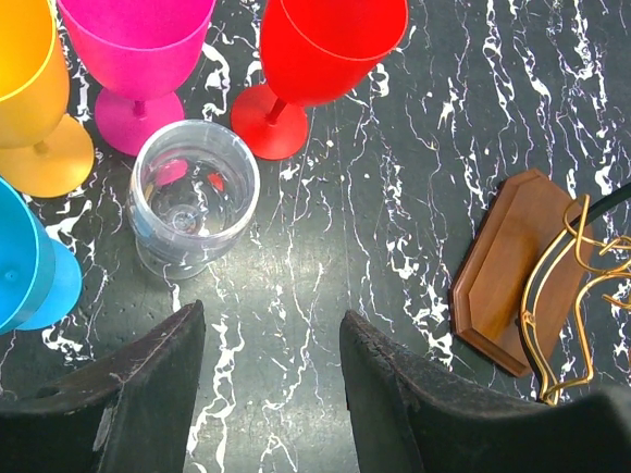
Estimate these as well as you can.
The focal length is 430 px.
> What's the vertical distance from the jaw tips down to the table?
22.7 cm
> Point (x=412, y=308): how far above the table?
0.0 cm
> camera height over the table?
37.2 cm
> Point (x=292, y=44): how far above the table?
15.4 cm
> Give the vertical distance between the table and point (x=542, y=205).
1.5 cm
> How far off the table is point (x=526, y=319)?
3.9 cm
